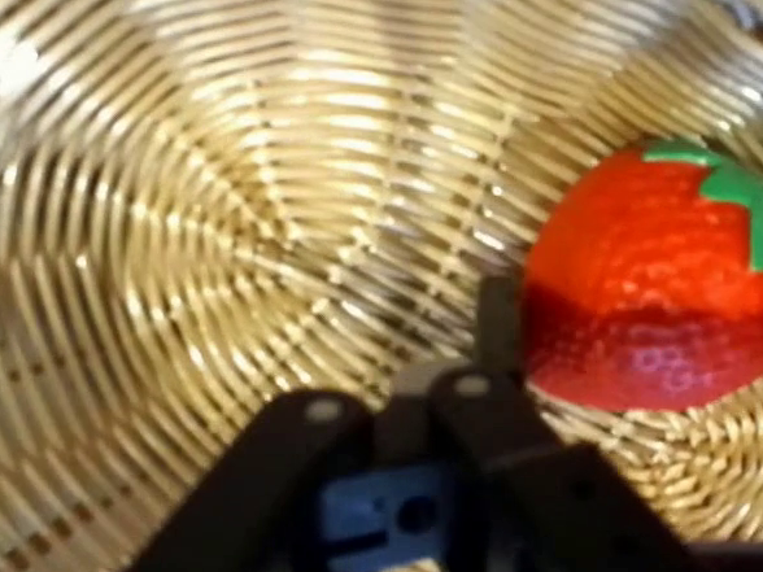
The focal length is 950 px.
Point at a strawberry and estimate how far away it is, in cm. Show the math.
Location: (659, 276)
Endpoints: (659, 139), (659, 410)
Span in pixels = 410 − 139 = 271 px
True span ≈ 4.6 cm
Distance = focal length × true span ÷ span in pixels = 950 × 4.6 ÷ 271 = 16.1 cm
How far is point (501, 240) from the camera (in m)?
0.185
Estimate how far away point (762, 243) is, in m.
0.156
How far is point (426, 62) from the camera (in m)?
0.174
